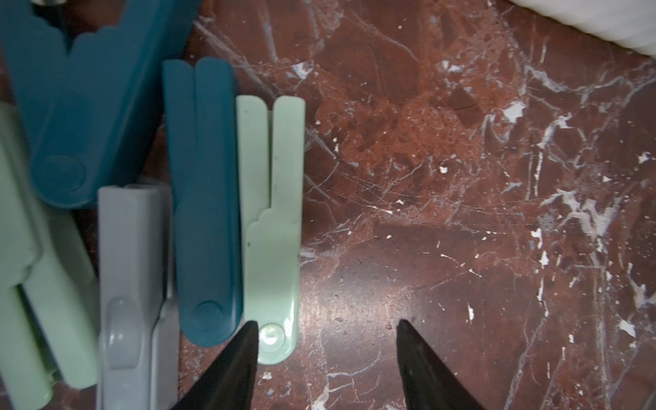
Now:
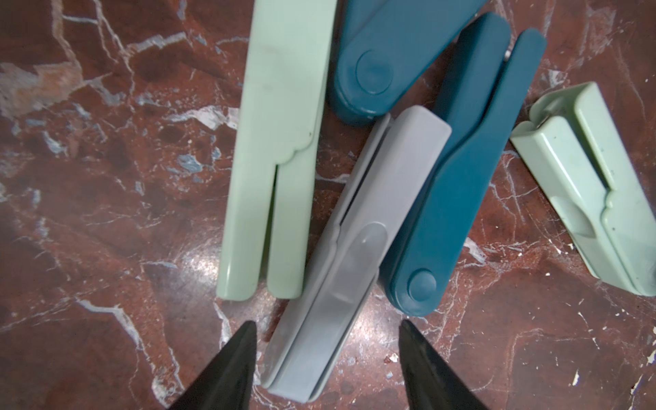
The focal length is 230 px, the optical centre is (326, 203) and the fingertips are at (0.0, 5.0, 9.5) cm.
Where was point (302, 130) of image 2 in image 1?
[22, 250]
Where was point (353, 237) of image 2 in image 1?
[105, 317]
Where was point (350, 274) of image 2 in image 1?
[122, 344]
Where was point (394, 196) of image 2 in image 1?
[119, 267]
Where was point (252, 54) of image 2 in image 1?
out of view
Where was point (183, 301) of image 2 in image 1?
out of view
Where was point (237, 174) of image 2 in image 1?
out of view
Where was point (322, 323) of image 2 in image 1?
[119, 396]
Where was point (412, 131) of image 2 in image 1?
[102, 212]
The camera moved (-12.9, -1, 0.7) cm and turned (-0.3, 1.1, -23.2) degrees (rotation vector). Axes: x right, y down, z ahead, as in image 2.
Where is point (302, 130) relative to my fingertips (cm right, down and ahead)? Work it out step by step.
Same point in image 1: (22, 250)
Lens distortion: small
With the camera's turn undone = (22, 250) rotated by (0.3, -1.1, 23.2) degrees = (16, 122)
Parallax in x = 16 - 302 = -286 px
Pixels from centre = 16 - 326 = -310 px
Depth = (focal length * move right - pixels from centre * move ahead) / parallax = (230 * (-12.9) - (-310) * 0.7) / (-286) = (-2967 - (-217)) / (-286) = -2750 / (-286) = 9.6 cm
Right of the camera ~ -1.0 cm
Down from the camera ~ -2.9 cm
From the fingertips = (right, down, depth) - fingertips = (-1.0, -2.9, 9.6) - (0.0, 5.0, 9.5) = (-1.0, -7.9, 0.1) cm
Between the fingers? no
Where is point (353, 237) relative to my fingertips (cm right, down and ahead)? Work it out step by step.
Same point in image 1: (105, 317)
Lens distortion: small
With the camera's turn undone = (105, 317) rotated by (0.3, -1.1, 23.2) degrees = (69, 219)
Parallax in x = 69 - 353 = -284 px
Pixels from centre = 69 - 326 = -257 px
Depth = (focal length * move right - pixels from centre * move ahead) / parallax = (230 * (-12.9) - (-257) * 0.7) / (-284) = (-2967 - (-179.9)) / (-284) = -2787.1 / (-284) = 9.8 cm
Right of the camera = (x - centre x) * depth / focal length = (353 - 326) * 9.8 / 230 = 1.2 cm
Down from the camera = (y - centre y) * depth / focal length = (237 - 203) * 9.8 / 230 = 1.4 cm
From the fingertips = (right, down, depth) - fingertips = (1.2, 1.4, 9.8) - (0.0, 5.0, 9.5) = (1.2, -3.6, 0.3) cm
Between the fingers? no
